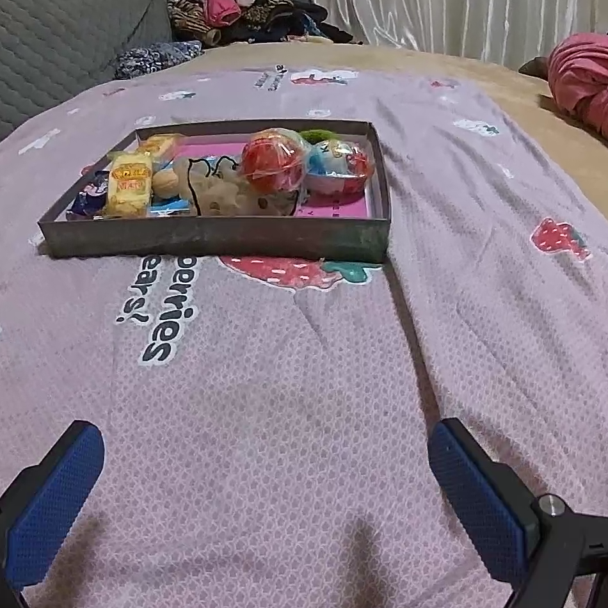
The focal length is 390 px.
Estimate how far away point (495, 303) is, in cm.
22.3
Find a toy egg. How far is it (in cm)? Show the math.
Position in the image: (273, 160)
Opposite edges: (240, 161), (306, 161)
Apparent size = 306 - 240 = 66 px
Real size ≈ 4.8 cm
Distance from the camera = focal length · real size / apparent size = 390 · 4.8 / 66 = 28.4 cm
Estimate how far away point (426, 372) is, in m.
0.192
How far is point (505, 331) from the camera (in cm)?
20.3
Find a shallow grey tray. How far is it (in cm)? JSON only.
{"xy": [334, 239], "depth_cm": 27.7}
